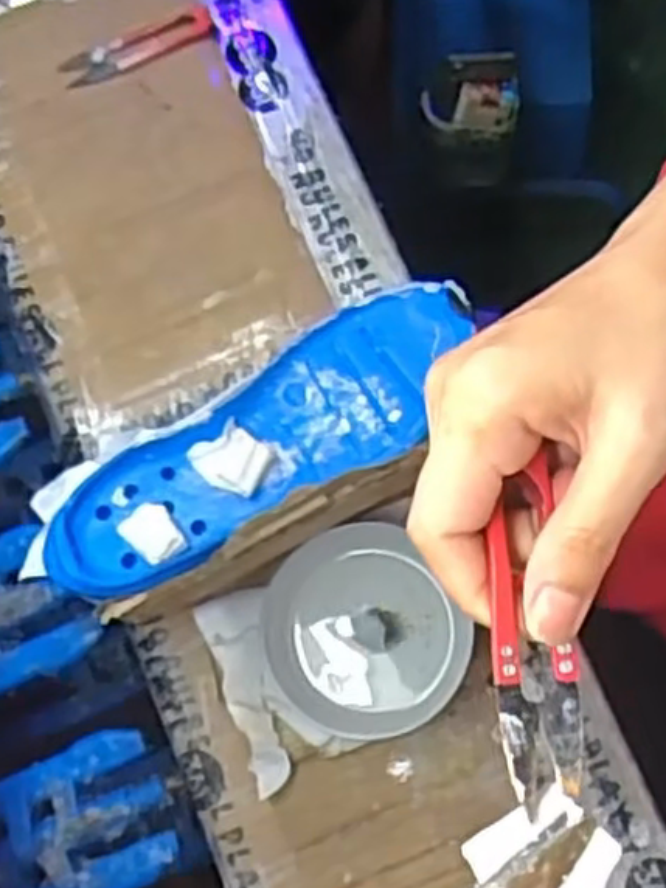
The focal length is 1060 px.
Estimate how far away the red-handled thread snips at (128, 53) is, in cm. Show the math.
Endpoints: (66, 78), (213, 21)
Physical size ≈ 10.3 cm
Size in pixels = √((213 − 66)² + (78 − 21)²) = 158 px
Depth = focal length × physical size / size in pixels = 1060 × 10.3 / 158 = 69.1 cm
